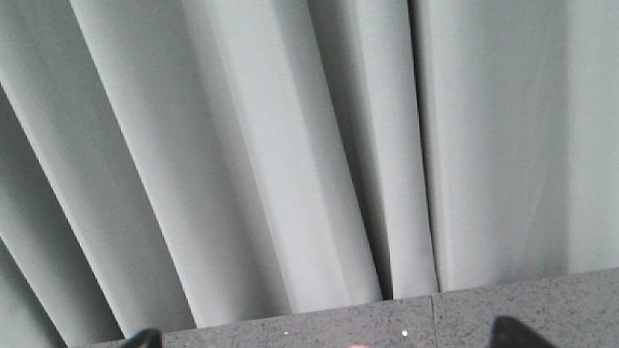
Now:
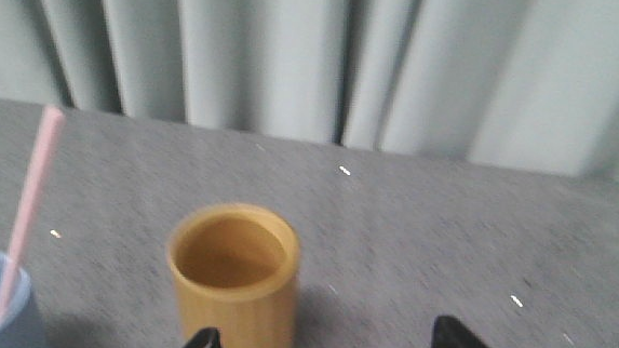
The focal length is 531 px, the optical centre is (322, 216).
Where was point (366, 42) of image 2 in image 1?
[378, 164]
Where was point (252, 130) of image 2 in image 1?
[275, 315]
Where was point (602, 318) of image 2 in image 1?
out of view
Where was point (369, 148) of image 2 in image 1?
[428, 293]
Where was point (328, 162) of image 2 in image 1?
[378, 327]
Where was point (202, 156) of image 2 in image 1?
out of view
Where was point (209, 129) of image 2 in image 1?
[218, 327]
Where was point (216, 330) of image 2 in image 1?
on the gripper
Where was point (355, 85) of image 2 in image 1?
[383, 220]
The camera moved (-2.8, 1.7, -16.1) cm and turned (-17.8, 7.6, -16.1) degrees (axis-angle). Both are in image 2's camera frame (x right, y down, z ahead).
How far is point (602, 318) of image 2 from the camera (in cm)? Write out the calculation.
Match in image 1: out of view, so can't triangulate
Depth by eye ≈ 47.3 cm
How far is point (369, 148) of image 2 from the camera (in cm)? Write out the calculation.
Match in image 1: (428, 293)
Lens distortion: small
With the camera's turn undone = (428, 293) rotated by (17.8, -7.6, 16.1) degrees = (354, 145)
Disparity in x = 354 - 369 = -15 px
Pixels from centre = 354 - 322 = 32 px
Depth = (focal length · move right - pixels from centre · move ahead) / disparity = (531 · (-2.8) - 32 · (-16.1)) / (-15) = (-1486.8 - (-515.2)) / (-15) = -971.6 / (-15) = 64.8 cm
